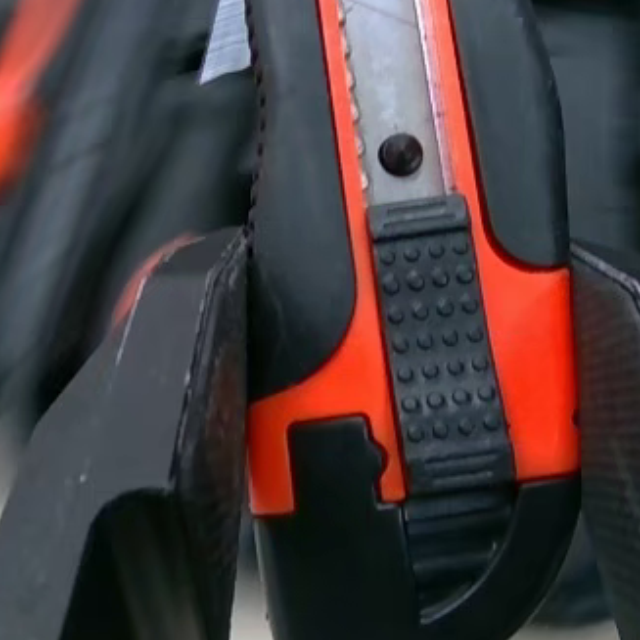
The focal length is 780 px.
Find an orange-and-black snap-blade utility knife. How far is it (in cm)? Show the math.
Location: (415, 460)
Edge pixels: (255, 262), (566, 251)
Span in pixels = sqrt((566 - 255)**2 + (262 - 251)**2) = 311 px
Real span ~ 3.5 cm
Distance from the camera = focal length * real span / span in pixels = 780 * 3.5 / 311 = 8.8 cm
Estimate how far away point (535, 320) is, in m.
0.087
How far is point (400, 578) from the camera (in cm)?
8.4
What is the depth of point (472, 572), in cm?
8.5
